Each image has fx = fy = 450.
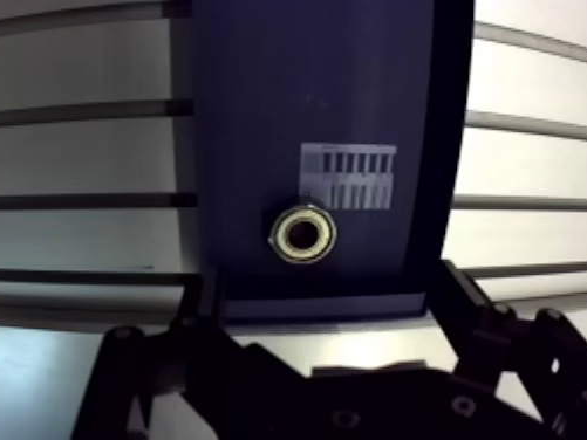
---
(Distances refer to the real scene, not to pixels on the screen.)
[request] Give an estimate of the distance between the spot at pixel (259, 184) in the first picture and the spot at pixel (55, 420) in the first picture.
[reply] 242 millimeters.
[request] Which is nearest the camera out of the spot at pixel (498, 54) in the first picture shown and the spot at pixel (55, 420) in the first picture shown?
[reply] The spot at pixel (498, 54) in the first picture shown.
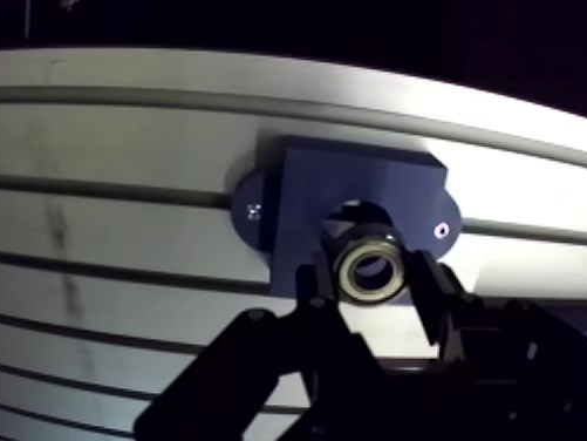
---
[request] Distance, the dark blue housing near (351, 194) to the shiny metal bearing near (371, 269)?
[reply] 36 millimeters.
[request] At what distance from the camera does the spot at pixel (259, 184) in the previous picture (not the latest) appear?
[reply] 227 millimeters.
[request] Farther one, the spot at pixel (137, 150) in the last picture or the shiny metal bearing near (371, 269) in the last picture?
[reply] The spot at pixel (137, 150) in the last picture.
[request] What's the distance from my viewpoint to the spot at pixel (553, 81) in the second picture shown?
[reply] 206 millimeters.
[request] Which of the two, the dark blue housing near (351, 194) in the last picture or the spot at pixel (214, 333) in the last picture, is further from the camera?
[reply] The spot at pixel (214, 333) in the last picture.
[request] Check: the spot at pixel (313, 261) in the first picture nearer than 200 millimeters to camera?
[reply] Nope.
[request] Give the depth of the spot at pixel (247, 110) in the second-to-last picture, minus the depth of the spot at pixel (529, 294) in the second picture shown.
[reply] -47 millimeters.
